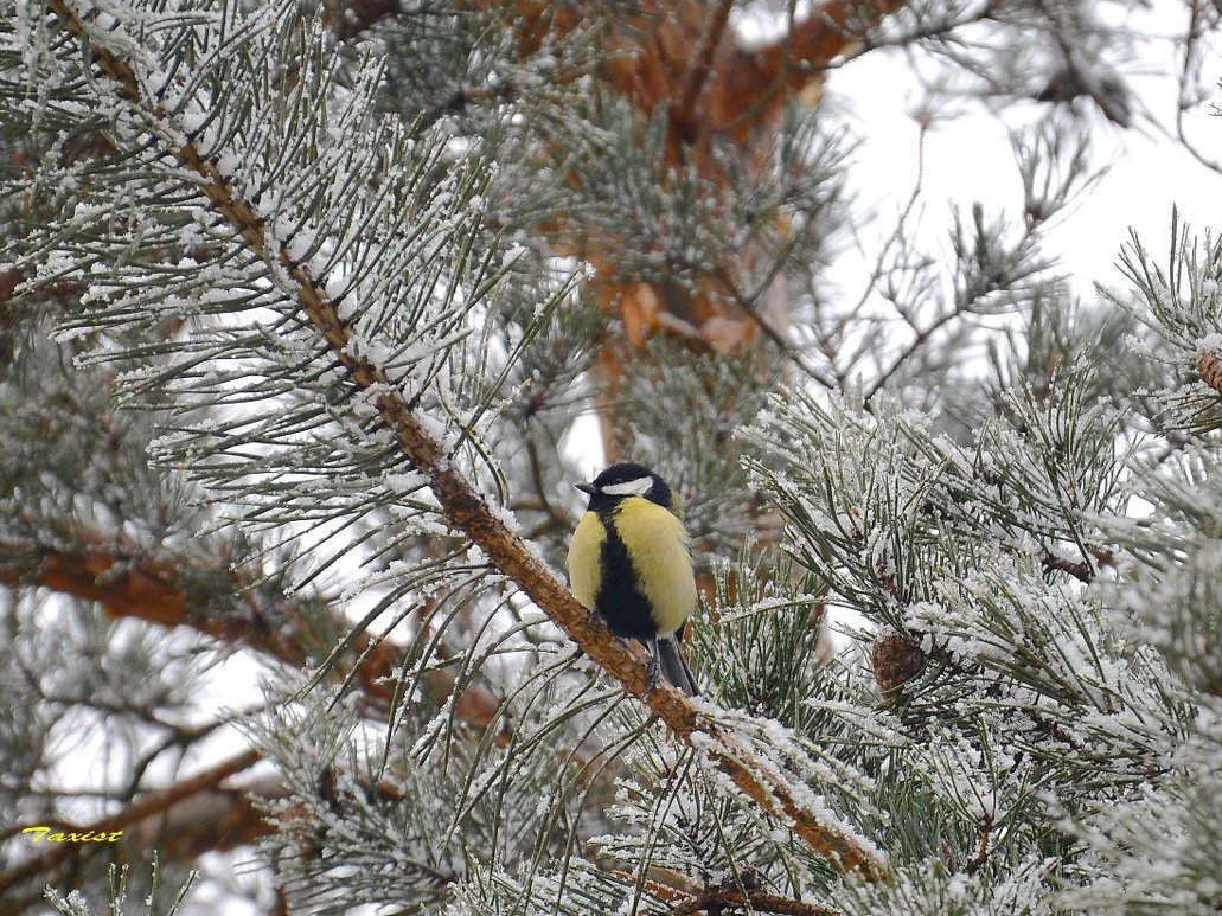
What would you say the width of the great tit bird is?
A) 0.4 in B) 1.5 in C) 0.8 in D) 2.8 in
D

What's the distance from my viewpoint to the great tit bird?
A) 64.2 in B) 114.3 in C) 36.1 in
C

